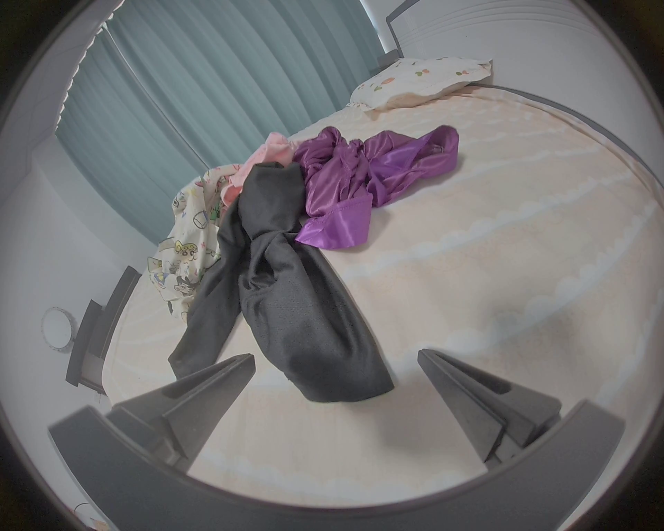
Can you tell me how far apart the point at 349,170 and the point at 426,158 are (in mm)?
92

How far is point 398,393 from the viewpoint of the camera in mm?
86

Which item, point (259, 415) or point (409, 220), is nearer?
point (259, 415)

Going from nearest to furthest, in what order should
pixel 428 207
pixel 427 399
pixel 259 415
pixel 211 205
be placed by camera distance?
pixel 427 399 < pixel 259 415 < pixel 428 207 < pixel 211 205

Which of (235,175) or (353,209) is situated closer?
(353,209)

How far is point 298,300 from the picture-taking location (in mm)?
130

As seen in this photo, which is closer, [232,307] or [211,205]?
[232,307]

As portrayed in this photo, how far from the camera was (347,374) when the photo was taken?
95 mm

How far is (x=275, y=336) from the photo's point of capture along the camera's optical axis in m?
0.125

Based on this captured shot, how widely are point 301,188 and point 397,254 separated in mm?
135

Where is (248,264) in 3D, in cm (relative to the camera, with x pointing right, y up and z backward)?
(-10.1, 0.1, -20.6)

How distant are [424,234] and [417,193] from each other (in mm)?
62

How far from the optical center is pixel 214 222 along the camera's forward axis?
0.242 metres

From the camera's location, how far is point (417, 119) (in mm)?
308

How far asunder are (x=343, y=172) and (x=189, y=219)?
0.724 feet

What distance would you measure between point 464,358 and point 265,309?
148 millimetres

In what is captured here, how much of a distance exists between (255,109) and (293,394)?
1664mm

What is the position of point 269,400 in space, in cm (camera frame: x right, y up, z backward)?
(-4.8, -10.4, -11.4)

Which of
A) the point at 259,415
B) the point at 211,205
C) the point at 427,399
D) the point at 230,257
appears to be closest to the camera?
the point at 427,399

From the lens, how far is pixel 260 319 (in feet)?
0.489

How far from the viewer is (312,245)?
0.175 m

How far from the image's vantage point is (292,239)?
18.1 cm

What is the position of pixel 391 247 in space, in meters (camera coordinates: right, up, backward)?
(0.052, 0.016, -0.149)
